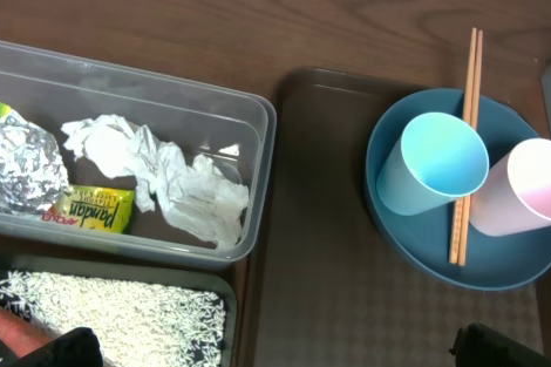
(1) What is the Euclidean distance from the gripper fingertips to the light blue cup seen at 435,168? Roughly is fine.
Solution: Around 0.31 m.
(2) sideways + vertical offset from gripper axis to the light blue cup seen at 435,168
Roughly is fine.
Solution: 0.15 m right, 0.05 m down.
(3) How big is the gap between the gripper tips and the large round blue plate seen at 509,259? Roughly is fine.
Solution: Around 0.35 m.
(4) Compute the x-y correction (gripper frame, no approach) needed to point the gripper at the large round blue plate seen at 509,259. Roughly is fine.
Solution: 0.22 m right, 0.13 m down.
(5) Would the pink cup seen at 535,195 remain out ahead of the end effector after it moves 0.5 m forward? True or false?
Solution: False.
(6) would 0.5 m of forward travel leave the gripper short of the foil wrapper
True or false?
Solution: False.
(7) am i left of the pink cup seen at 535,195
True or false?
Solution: True.
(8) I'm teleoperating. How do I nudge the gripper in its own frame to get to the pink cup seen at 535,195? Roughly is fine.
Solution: 0.25 m right, 0.07 m down, 0.26 m forward.
